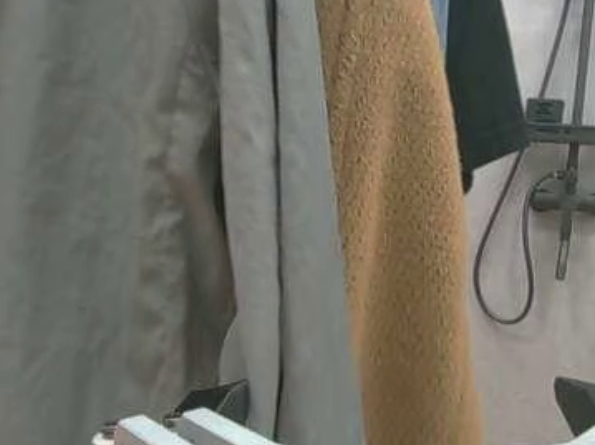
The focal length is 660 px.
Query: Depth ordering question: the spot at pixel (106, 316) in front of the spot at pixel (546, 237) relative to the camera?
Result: Yes.
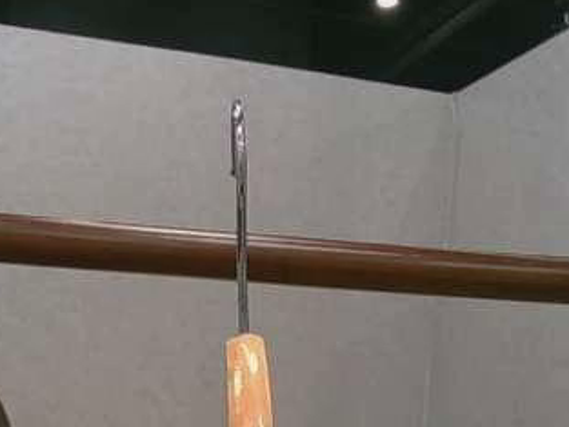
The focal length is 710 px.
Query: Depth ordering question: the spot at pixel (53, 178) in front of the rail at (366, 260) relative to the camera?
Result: No.
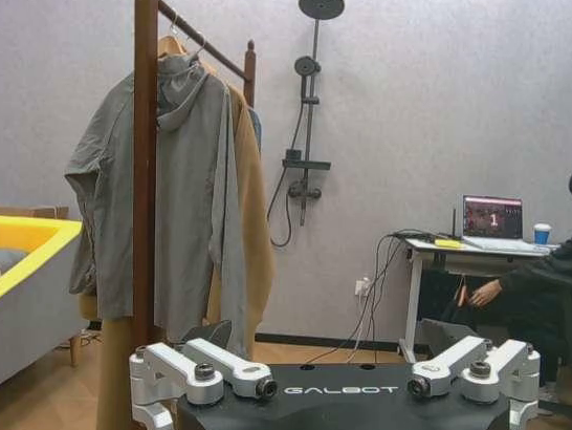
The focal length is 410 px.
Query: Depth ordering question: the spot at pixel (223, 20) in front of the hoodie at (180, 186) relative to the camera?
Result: No.
